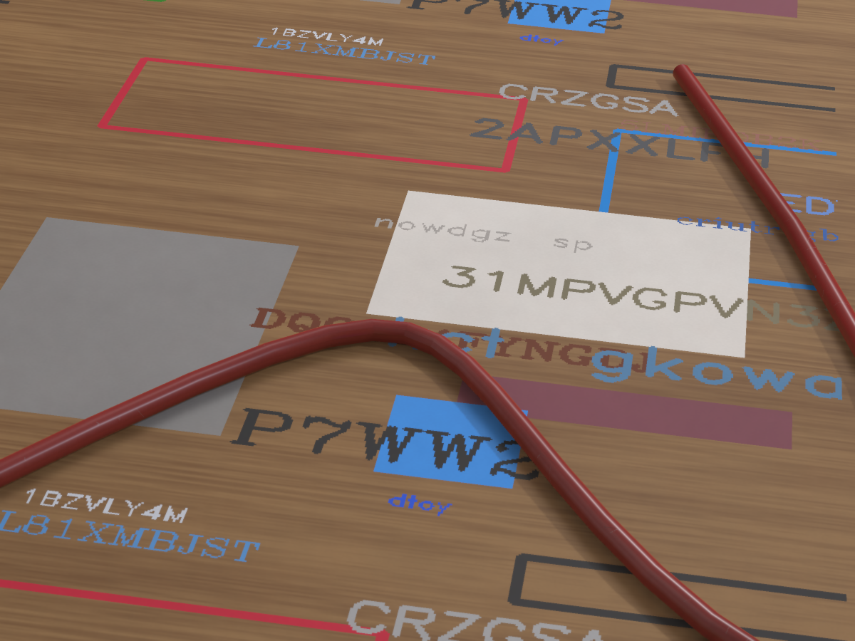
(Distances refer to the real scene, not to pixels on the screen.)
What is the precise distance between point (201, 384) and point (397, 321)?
0.212 ft

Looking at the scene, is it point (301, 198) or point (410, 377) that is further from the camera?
point (301, 198)

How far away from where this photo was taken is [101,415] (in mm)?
608

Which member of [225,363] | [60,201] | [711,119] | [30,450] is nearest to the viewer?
[30,450]

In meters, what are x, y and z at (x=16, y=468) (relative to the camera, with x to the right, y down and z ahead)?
(-0.106, 0.038, 0.588)

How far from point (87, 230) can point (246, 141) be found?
0.082 metres

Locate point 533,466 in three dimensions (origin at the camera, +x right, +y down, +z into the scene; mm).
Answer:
(28, 39, 610)

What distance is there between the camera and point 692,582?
56.8cm

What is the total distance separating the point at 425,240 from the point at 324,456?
12.8 centimetres

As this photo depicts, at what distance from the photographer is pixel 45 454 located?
59.4 centimetres

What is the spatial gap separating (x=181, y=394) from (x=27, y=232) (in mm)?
113

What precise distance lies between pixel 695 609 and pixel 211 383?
15.8 cm

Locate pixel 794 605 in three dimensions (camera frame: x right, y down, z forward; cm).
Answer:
(9.1, 7.0, 56.2)

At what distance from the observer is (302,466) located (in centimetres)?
60.4

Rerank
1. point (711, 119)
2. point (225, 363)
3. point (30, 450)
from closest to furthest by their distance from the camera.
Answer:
point (30, 450) → point (225, 363) → point (711, 119)

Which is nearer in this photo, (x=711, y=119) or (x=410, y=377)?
(x=410, y=377)

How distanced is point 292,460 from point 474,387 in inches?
2.37

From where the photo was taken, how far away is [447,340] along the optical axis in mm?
652

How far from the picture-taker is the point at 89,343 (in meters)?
0.653

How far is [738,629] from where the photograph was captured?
542mm

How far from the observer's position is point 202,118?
785 mm

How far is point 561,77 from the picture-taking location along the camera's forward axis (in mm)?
830

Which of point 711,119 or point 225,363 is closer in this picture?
point 225,363
